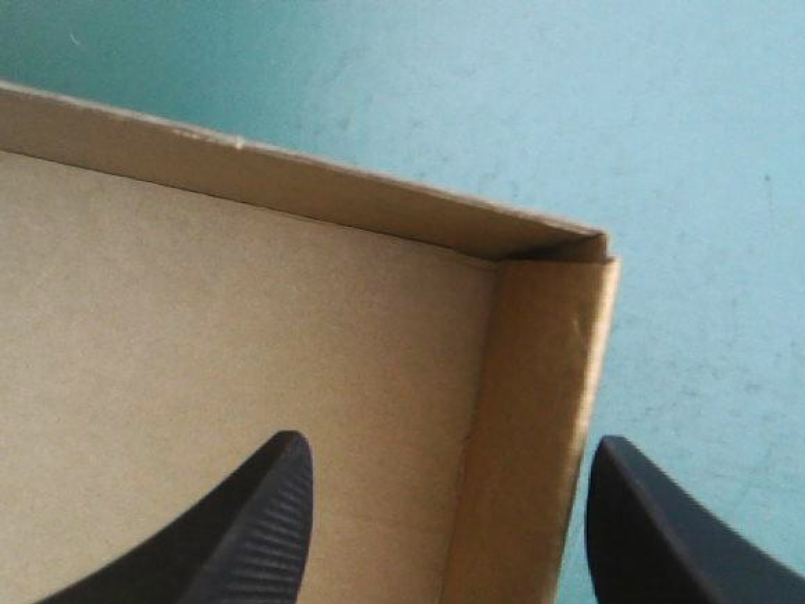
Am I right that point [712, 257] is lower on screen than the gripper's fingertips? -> No.
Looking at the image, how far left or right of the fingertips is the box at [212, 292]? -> Should be 7.5 centimetres to the left.
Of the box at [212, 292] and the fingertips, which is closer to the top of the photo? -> The box at [212, 292] is closer to the top edge than the fingertips.
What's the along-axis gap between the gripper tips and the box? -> Looks like 10.3 centimetres.
